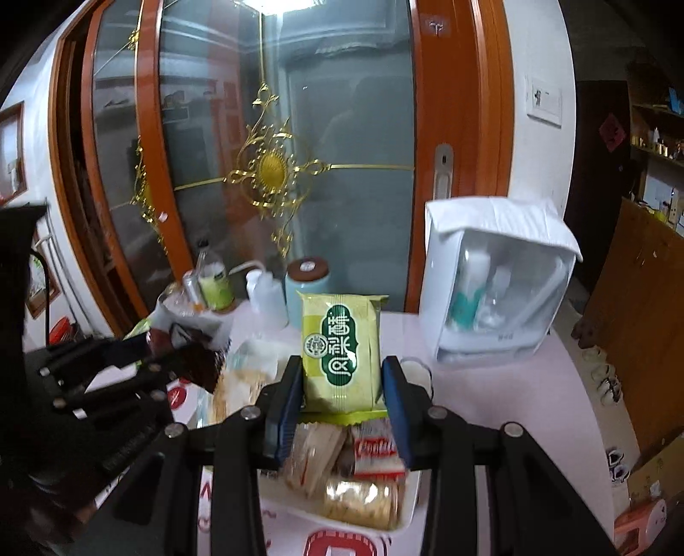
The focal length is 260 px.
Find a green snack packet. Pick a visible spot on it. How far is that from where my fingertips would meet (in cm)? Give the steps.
Where the fingertips would meet: at (344, 366), depth: about 12.9 cm
Green snack packet: at (342, 342), depth: about 11.4 cm
Ahead = object depth - fingertip depth = 11.4 - 12.9 = -1.5 cm
Right of the fingertips: about -0.1 cm
Down from the fingertips: about -1.5 cm
Distance = sqrt(ahead^2 + right^2 + down^2) = sqrt((-1.5)^2 + (-0.1)^2 + (-1.5)^2) = 2.1 cm
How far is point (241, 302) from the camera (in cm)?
65.6
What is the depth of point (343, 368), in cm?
11.1
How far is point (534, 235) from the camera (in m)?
0.294
